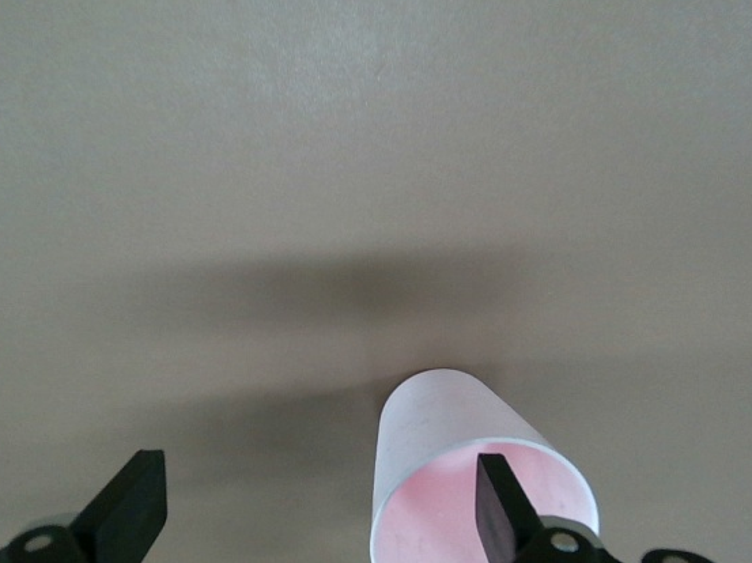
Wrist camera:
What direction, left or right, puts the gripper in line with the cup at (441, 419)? Right
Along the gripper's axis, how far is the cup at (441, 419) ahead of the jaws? 20 millimetres
